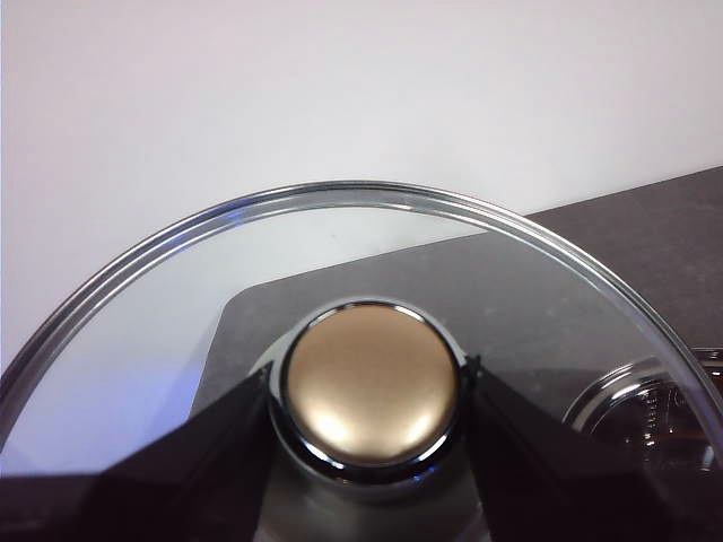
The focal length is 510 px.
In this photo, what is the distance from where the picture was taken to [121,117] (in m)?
0.688

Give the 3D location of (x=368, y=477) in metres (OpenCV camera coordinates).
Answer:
(0.000, 0.040, 0.100)

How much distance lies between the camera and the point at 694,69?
0.715 m

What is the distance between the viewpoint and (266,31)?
2.165 feet

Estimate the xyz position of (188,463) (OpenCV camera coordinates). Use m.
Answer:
(-0.029, 0.031, 0.082)

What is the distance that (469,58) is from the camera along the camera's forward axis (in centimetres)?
69.6

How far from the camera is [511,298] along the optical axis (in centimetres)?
67.7

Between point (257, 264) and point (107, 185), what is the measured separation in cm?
26.2

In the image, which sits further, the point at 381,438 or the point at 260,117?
the point at 260,117

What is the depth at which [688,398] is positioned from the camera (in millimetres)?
166

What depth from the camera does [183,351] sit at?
80.3cm

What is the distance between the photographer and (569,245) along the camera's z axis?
0.611 feet

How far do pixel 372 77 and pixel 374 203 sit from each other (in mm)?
559

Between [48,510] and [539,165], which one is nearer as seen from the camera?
[48,510]

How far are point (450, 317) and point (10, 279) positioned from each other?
664mm

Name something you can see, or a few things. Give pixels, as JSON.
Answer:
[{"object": "glass lid", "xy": [340, 254]}]

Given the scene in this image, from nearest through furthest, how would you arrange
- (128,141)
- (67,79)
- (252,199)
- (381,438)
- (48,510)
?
1. (48,510)
2. (381,438)
3. (252,199)
4. (67,79)
5. (128,141)

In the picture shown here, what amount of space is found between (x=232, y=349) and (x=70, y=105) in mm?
404
